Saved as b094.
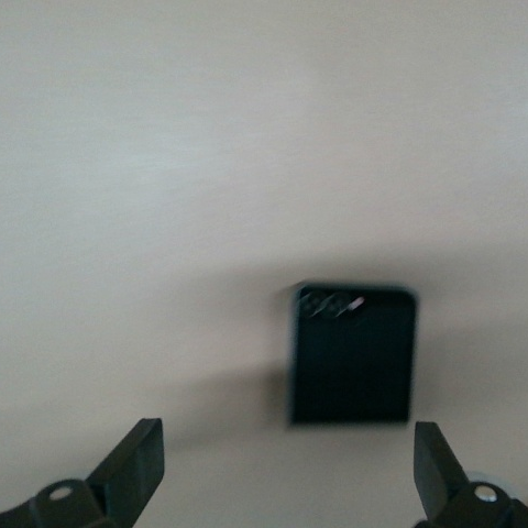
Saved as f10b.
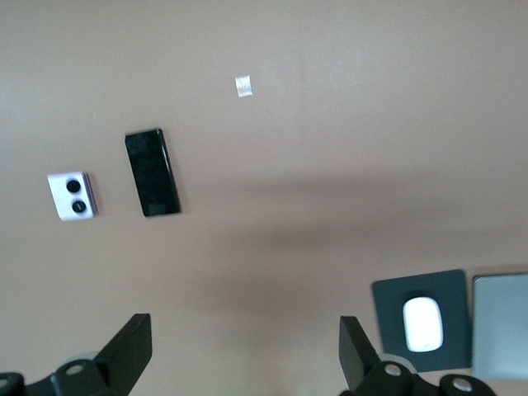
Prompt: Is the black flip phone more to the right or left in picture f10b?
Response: Left

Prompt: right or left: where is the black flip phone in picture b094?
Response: Right

